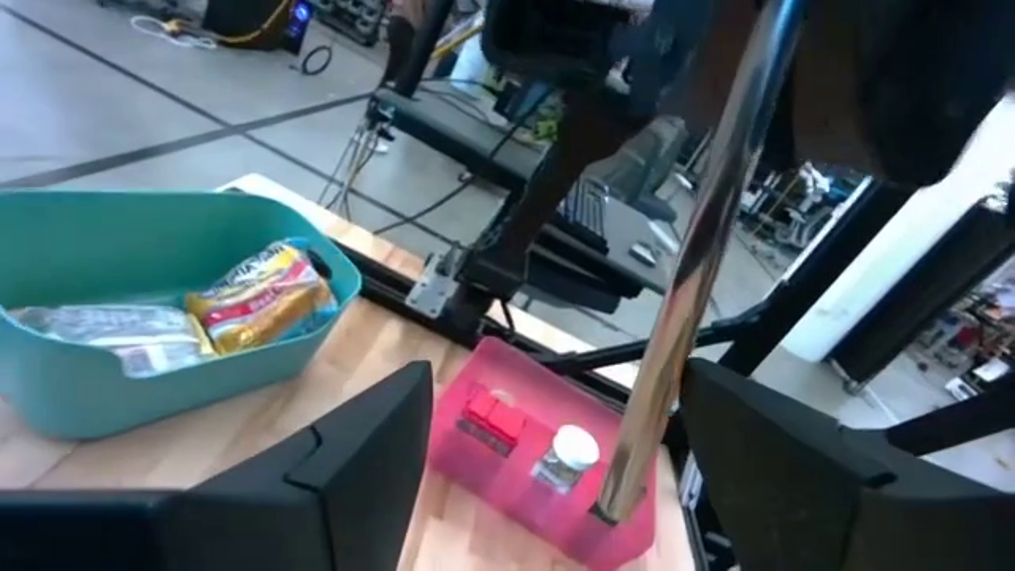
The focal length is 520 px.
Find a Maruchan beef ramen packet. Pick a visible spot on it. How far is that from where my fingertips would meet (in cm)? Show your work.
Where the fingertips would meet: pixel (559, 380), depth ≈ 11.0 cm
Maruchan beef ramen packet: pixel (270, 302), depth ≈ 50.0 cm
Forward = object depth − fingertip depth = 50.0 − 11.0 = 39.0 cm
Right of the fingertips ≈ -24.6 cm
Down from the fingertips ≈ -0.7 cm
Total distance = √(forward² + right² + down²) = √(39.0² + (-24.6)² + (-0.7)²) = 46.1 cm
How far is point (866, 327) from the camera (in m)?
4.384
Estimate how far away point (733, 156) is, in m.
0.087
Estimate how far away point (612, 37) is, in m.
0.155
